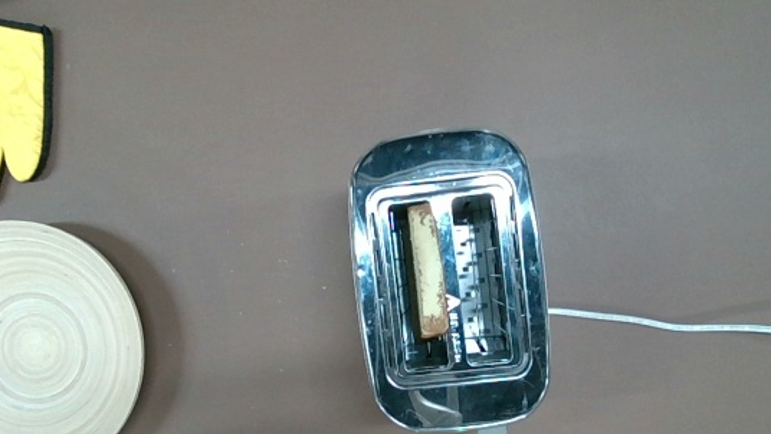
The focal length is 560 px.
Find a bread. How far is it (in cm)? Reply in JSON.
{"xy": [426, 268], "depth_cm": 44.8}
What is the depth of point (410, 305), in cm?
47.1
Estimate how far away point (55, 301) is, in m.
0.645
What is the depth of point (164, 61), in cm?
64.6
